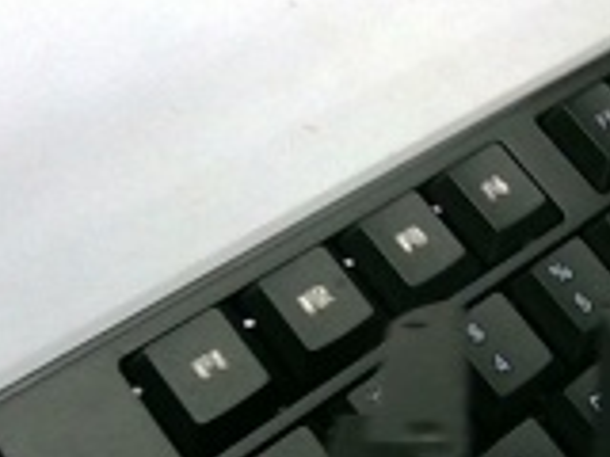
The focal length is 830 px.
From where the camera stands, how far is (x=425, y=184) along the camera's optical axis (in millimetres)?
143

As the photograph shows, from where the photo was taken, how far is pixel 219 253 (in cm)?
15.6

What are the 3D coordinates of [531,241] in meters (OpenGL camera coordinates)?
(0.039, -0.002, -0.140)

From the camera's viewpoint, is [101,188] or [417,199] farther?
[101,188]

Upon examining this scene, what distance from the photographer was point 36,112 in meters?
0.169

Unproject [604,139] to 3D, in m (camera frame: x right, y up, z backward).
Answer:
(0.055, 0.017, -0.147)

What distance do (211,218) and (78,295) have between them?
0.027 metres

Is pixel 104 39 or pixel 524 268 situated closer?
pixel 524 268

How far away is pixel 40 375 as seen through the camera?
0.400 feet

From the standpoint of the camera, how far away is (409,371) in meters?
0.085

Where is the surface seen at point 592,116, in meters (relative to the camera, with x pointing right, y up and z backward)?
(0.053, 0.021, -0.150)

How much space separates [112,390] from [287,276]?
0.097ft

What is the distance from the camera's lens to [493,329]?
0.127 meters

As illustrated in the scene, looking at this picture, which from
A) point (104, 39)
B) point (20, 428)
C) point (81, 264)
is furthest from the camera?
point (104, 39)

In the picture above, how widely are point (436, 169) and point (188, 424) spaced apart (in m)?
0.060

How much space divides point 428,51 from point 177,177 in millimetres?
63

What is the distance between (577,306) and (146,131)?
88 mm

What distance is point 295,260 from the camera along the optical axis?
0.427ft

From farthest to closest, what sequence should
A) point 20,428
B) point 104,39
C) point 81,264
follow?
point 104,39 → point 81,264 → point 20,428

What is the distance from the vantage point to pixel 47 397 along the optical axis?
4.73 inches

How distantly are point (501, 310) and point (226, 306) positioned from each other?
0.042 m

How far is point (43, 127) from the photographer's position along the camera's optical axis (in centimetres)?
16.7

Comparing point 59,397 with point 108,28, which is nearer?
point 59,397
